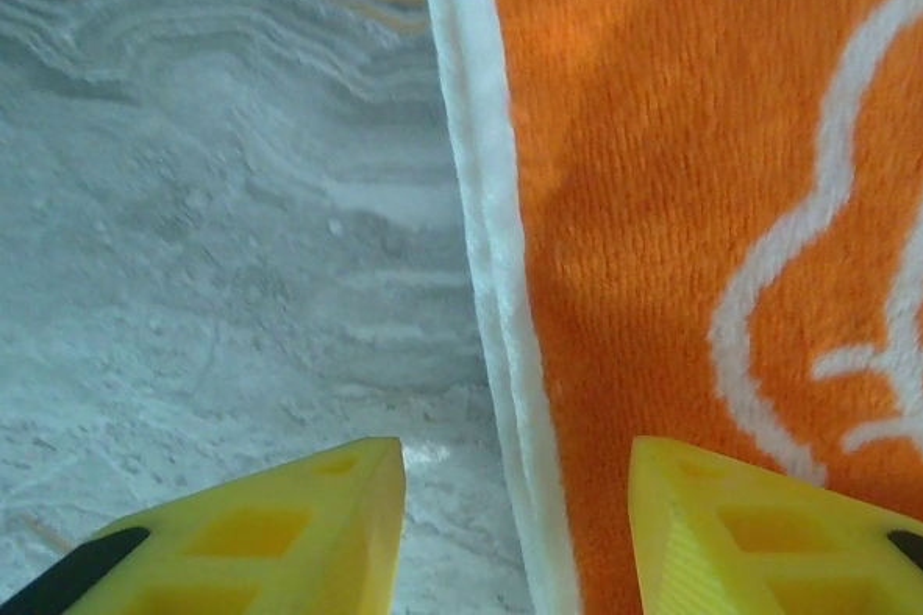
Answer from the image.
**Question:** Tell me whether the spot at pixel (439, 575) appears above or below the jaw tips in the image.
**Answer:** Below

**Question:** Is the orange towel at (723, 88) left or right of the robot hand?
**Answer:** Right

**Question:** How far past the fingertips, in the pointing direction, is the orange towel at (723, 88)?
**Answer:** 0.029 metres

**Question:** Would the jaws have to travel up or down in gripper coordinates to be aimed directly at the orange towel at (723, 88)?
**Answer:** Up

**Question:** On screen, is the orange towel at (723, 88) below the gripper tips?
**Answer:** No

